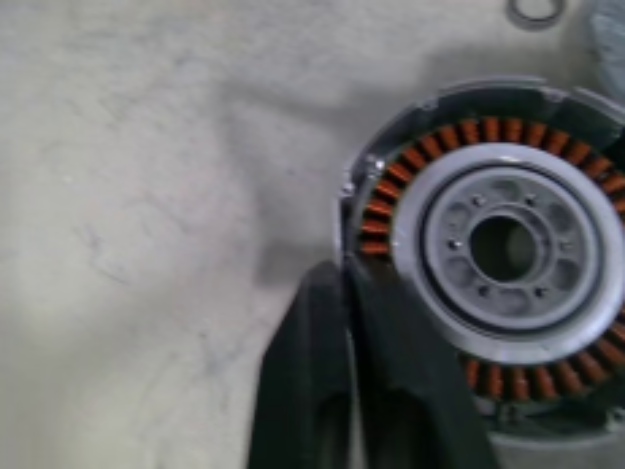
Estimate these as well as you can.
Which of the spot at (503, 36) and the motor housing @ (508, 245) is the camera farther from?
spot at (503, 36)
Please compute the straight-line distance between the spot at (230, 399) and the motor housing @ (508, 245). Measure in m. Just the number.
0.095
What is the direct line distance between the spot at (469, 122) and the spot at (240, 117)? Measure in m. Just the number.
0.079
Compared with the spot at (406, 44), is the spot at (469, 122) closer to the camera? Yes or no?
yes
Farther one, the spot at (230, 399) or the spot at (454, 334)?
spot at (230, 399)
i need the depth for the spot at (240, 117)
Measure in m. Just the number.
0.142
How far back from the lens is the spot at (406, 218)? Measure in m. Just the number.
0.100
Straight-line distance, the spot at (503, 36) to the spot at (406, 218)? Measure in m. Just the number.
0.087
